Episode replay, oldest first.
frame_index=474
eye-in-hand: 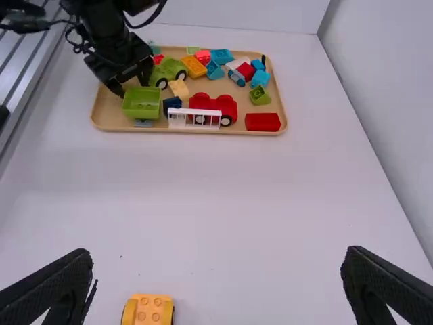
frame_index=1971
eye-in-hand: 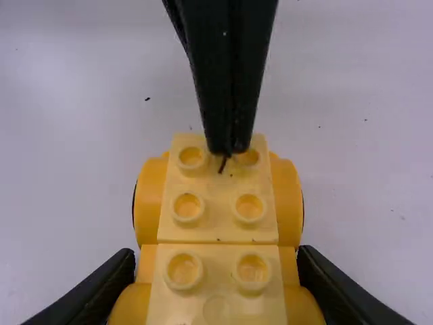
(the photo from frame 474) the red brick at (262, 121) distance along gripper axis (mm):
427
